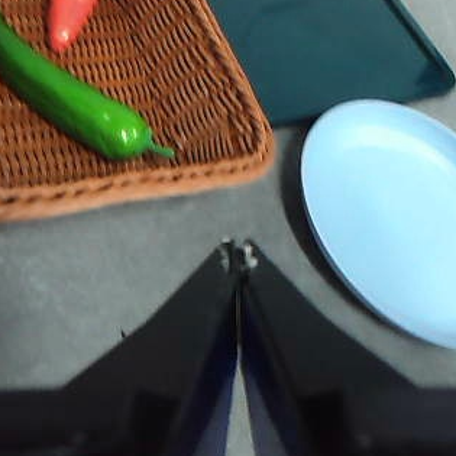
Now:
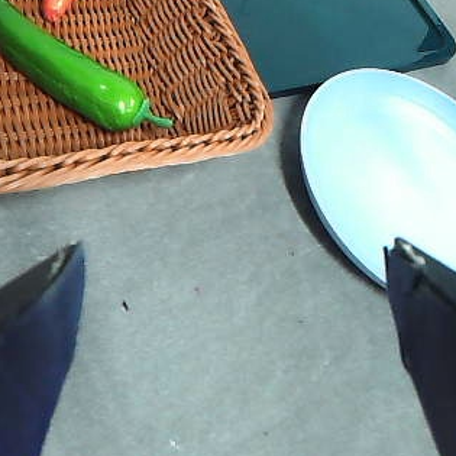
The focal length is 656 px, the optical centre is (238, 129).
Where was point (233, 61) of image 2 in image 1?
[236, 93]
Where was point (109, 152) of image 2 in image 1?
[111, 182]
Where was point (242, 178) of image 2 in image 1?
[242, 209]
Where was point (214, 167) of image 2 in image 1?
[215, 196]
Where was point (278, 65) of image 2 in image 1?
[279, 96]
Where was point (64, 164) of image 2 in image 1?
[66, 193]
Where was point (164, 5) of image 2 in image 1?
[168, 36]
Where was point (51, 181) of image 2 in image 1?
[53, 210]
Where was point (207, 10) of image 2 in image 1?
[210, 43]
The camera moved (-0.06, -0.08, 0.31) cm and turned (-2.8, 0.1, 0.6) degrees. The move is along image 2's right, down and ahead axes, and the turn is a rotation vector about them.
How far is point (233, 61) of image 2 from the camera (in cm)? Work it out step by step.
Match in image 1: (236, 93)
Lens distortion: small
Without the rotation = (236, 93) rotated by (2.8, -0.1, -0.6) degrees = (234, 61)
Parallax in x = 234 - 233 = 1 px, too small to triangulate
Estimated depth ≈ 40.0 cm
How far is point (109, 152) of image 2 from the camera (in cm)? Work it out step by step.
Match in image 1: (111, 182)
Lens distortion: small
Without the rotation = (111, 182) rotated by (2.8, -0.1, -0.6) degrees = (111, 151)
Parallax in x = 111 - 109 = 2 px, too small to triangulate
Estimated depth ≈ 32.0 cm
